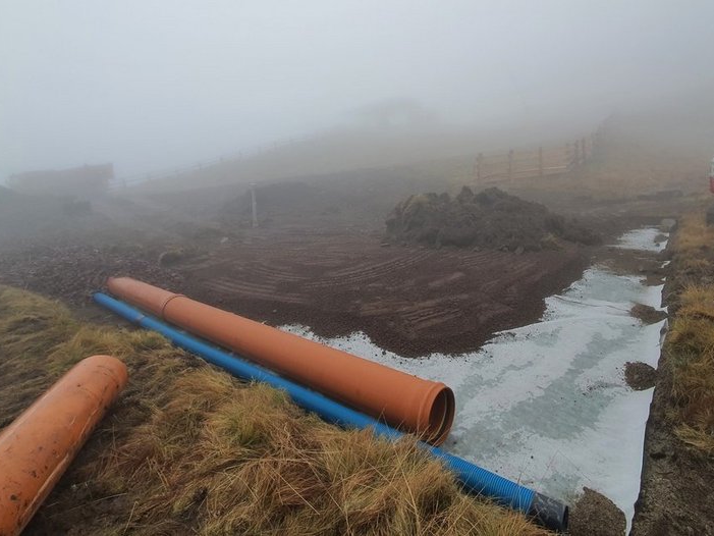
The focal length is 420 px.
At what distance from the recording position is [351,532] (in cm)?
246

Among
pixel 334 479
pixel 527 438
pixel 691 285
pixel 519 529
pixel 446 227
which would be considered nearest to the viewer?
pixel 519 529

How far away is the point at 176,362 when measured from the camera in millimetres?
5620

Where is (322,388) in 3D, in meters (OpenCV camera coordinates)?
(-0.36, 1.33, 4.66)

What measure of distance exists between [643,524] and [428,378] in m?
2.72

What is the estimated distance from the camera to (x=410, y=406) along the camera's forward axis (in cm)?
379

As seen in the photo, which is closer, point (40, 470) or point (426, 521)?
point (426, 521)

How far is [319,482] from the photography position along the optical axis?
2.92 m

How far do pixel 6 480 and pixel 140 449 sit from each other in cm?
89

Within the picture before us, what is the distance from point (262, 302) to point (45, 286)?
5.90m

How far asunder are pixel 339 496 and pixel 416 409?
1.22 metres

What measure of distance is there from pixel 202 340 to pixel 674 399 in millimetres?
6317

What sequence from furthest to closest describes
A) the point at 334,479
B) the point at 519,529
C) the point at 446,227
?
the point at 446,227 > the point at 334,479 > the point at 519,529

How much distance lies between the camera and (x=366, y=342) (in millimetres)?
6357

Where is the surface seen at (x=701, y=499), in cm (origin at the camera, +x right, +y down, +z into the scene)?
(252, 170, 281)

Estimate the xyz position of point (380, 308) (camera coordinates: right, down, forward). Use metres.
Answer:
(0.45, 0.71, 7.42)

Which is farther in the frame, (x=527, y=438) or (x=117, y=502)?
(x=527, y=438)

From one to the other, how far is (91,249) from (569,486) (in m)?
16.3

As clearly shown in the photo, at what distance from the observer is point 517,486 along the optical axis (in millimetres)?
2994

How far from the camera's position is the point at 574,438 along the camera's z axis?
3935 mm

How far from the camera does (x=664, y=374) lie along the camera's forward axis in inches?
174

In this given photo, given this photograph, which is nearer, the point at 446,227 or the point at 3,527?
the point at 3,527

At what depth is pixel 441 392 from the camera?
393 cm
